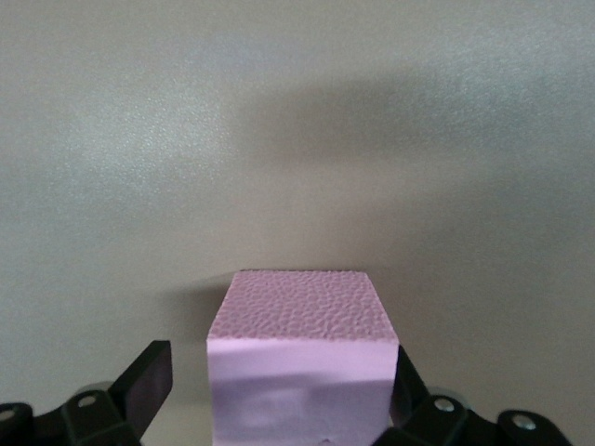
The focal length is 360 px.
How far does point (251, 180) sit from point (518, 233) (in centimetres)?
12.4

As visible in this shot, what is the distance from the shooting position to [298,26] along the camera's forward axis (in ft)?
0.471

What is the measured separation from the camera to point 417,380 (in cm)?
12.1

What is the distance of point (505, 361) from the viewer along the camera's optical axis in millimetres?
181

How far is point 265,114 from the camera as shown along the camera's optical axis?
0.152 metres

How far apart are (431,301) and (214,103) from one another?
5.30 inches

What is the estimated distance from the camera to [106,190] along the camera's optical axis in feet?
0.526

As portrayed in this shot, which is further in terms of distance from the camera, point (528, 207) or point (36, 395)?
point (36, 395)

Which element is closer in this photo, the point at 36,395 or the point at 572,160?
the point at 572,160

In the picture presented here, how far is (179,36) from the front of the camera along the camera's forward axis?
0.145 meters

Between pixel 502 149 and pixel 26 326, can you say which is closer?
pixel 502 149

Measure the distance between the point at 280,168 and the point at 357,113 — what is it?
0.132 feet

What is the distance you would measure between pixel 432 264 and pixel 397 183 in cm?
4.2

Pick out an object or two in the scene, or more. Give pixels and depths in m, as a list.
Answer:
- pink block (298, 357): 0.112 m

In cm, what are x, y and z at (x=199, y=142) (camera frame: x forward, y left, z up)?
(15.5, 4.3, 3.6)

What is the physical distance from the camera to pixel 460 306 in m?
0.174

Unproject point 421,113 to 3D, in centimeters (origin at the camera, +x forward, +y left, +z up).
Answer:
(15.2, -5.1, 4.8)

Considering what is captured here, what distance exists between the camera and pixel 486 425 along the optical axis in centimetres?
10.3
